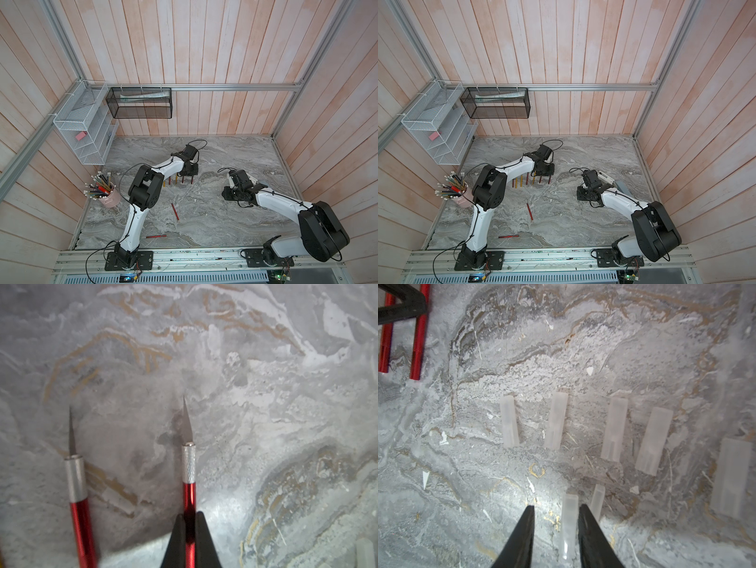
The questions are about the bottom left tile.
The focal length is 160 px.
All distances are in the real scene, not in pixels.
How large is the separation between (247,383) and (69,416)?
101 millimetres

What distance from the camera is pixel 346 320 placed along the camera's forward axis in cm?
11.6

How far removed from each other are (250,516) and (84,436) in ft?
0.375

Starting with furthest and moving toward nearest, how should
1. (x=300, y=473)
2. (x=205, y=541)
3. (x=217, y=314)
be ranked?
(x=300, y=473)
(x=217, y=314)
(x=205, y=541)

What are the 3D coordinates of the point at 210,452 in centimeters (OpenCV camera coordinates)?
(1.4, 1.6, 9.9)

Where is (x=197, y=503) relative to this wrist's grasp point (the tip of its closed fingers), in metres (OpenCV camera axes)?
(0.005, -0.006, 0.006)

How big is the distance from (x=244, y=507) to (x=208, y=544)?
50 mm

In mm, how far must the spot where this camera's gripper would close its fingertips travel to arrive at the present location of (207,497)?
16

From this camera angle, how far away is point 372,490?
0.140 metres

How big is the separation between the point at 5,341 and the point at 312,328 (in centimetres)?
17.3

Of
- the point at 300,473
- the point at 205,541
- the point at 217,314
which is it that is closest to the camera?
the point at 205,541

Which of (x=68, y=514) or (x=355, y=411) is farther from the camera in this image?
(x=355, y=411)

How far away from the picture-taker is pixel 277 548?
0.119m

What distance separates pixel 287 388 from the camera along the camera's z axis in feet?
0.358

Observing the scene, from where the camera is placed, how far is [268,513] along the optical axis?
0.114m

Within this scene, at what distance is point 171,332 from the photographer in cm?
8.8

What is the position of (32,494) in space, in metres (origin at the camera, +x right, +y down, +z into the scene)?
(-0.077, 0.032, 0.078)

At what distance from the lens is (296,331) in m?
0.107

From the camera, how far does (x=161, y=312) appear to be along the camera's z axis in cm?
8.6

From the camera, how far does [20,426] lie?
0.246 feet

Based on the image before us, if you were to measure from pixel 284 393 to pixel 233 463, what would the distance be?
0.187 ft

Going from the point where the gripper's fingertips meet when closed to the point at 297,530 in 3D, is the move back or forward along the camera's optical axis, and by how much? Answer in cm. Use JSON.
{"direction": "forward", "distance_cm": 2.8}

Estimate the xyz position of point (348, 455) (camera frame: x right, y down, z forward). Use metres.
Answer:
(0.132, 0.022, 0.129)

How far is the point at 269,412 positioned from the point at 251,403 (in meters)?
0.015

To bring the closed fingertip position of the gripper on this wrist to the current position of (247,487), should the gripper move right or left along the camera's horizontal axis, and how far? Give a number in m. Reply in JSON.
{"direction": "right", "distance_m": 0.039}

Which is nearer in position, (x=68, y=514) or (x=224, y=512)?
(x=68, y=514)

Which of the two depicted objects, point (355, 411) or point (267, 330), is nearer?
point (267, 330)
